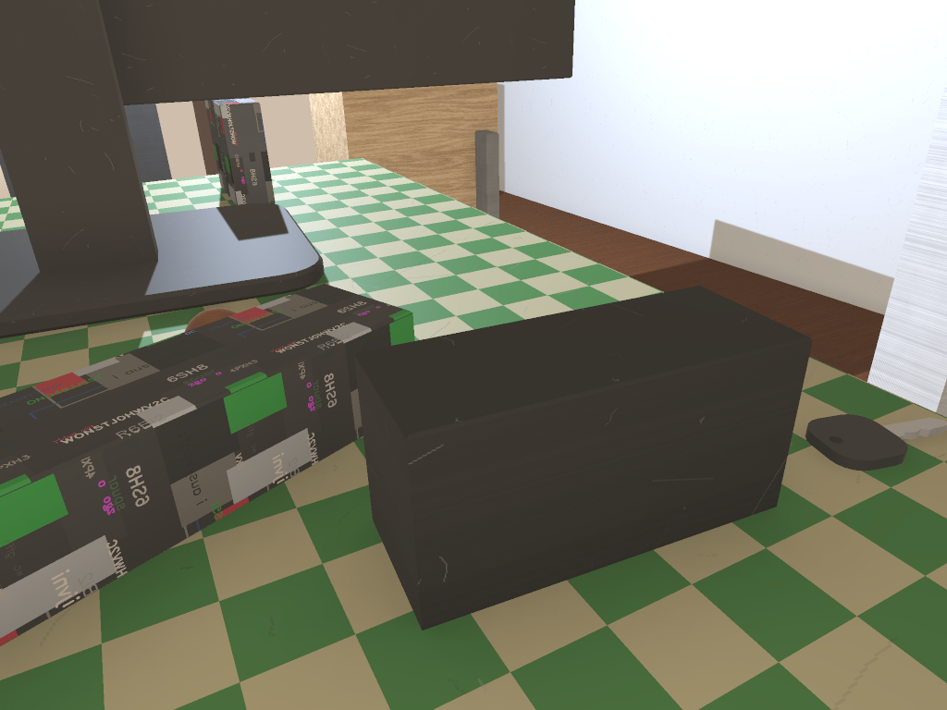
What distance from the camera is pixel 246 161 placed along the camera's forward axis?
49.7 cm

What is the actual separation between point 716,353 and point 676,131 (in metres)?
3.048

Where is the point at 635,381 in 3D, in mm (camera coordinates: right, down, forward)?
(35, 6, 147)

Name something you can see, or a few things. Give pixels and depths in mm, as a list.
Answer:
- key [867, 439]: 209 mm
- box [240, 150]: 493 mm

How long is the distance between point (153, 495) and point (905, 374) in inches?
51.71

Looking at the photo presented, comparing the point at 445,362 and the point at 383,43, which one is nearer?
the point at 445,362

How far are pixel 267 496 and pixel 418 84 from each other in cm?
29.4

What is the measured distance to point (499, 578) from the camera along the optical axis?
154 millimetres

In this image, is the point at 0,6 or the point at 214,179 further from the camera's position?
the point at 214,179

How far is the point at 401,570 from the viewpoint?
0.524 ft

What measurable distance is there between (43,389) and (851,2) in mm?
2675

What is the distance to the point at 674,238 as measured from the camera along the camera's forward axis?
309.2 centimetres

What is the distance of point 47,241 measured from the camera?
0.341 m

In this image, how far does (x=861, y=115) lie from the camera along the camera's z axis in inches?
88.80

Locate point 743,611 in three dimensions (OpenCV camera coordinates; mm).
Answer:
(61, 59, 155)

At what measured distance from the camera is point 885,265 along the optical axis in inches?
91.02

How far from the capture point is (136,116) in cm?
201.8
